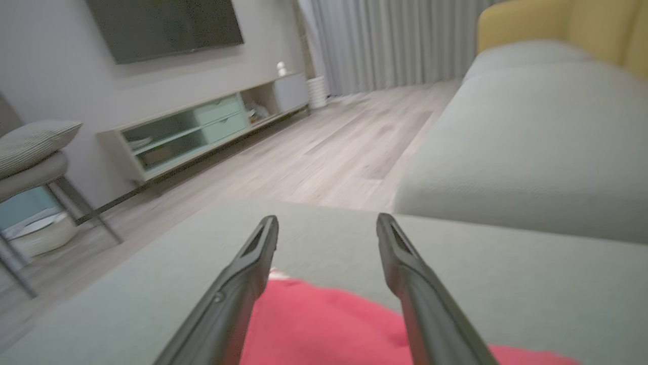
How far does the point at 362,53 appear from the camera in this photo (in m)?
3.303

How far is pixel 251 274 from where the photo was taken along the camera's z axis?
8.0 cm

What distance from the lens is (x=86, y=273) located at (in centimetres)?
112.3

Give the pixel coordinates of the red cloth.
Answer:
[324,324]

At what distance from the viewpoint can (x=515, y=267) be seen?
22.3 centimetres

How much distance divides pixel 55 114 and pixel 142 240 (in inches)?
42.16

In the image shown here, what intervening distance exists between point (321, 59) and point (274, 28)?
949 mm

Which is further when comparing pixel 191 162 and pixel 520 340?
pixel 191 162

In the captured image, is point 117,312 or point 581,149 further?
point 581,149

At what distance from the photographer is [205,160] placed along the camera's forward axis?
232.9 centimetres

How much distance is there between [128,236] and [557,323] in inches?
67.58

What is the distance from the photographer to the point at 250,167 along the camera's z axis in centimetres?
185.1

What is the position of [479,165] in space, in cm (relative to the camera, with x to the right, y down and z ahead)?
(27.8, -6.7, 44.6)

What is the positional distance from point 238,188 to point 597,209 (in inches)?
60.05

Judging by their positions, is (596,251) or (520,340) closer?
(520,340)

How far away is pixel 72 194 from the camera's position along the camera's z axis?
123.8 centimetres

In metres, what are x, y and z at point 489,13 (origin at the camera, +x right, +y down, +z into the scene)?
(1.403, -1.600, 2.041)

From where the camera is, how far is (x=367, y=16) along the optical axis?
3.041 meters
